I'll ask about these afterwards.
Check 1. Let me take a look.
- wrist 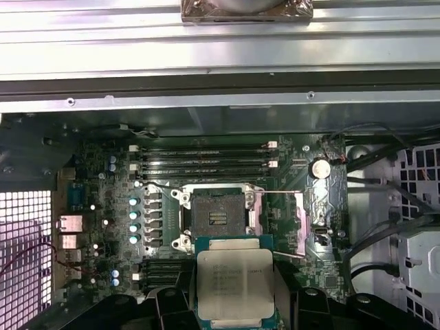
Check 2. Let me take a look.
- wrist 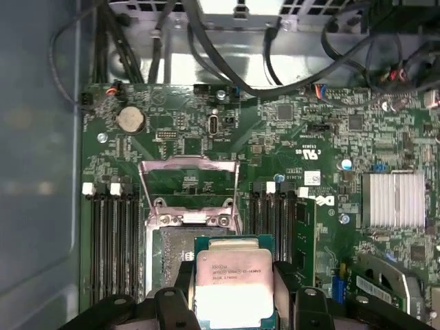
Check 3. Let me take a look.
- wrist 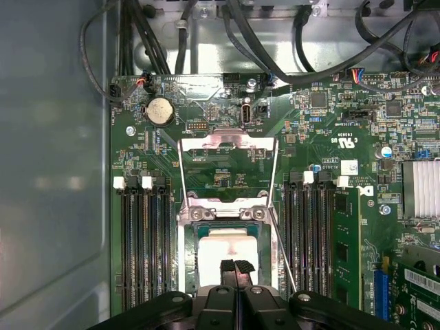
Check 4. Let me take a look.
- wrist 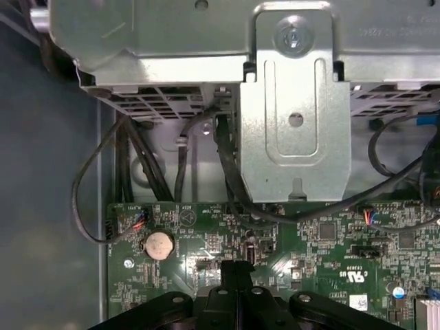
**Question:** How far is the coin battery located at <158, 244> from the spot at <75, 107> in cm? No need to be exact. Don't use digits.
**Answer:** Eleven centimetres

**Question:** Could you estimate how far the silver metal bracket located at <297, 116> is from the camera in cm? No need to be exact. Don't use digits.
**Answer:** Twelve centimetres

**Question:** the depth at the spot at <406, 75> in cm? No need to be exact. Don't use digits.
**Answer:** Twelve centimetres

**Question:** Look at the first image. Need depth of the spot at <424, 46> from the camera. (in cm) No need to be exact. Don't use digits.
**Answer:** Thirty-two centimetres

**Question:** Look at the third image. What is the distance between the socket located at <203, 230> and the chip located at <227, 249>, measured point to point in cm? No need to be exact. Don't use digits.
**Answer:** Two centimetres

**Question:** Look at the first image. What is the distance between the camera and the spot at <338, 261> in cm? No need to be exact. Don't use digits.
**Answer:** Thirty centimetres

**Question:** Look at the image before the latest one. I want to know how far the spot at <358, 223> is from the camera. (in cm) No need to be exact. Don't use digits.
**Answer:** Seventeen centimetres

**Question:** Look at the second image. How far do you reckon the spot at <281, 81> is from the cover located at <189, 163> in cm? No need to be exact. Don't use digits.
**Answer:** Eleven centimetres

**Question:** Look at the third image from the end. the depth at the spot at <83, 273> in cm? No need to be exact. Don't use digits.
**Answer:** Twenty-one centimetres

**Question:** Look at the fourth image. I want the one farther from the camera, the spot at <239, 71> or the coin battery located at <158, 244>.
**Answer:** The coin battery located at <158, 244>

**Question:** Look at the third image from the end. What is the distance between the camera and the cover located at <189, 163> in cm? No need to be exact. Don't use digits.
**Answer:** Twenty-two centimetres

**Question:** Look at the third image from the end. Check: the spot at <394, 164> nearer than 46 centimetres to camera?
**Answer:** Yes

